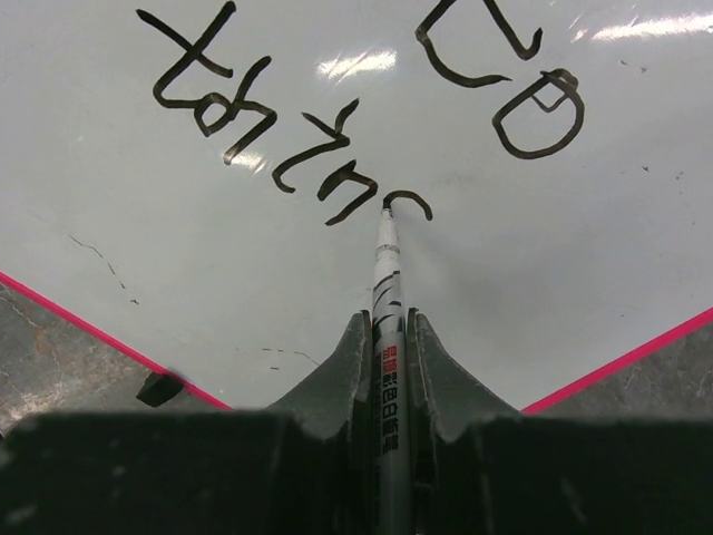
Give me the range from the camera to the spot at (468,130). 16.6 cm
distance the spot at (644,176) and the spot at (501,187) 5.0 cm
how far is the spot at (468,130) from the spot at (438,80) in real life 2.0 cm
